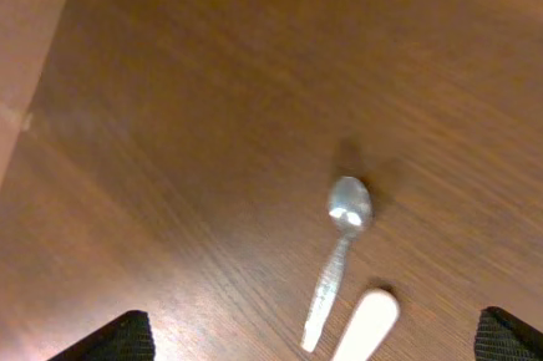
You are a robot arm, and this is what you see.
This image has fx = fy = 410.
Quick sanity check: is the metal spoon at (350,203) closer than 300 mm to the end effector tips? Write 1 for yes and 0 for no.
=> 1
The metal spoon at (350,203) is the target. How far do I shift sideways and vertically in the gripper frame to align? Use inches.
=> right 0.8 in / down 2.0 in
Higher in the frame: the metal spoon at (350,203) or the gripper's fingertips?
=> the metal spoon at (350,203)
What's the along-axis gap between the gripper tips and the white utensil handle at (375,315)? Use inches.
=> 5.1 in
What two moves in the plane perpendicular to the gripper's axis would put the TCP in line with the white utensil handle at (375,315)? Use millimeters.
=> right 38 mm / down 119 mm
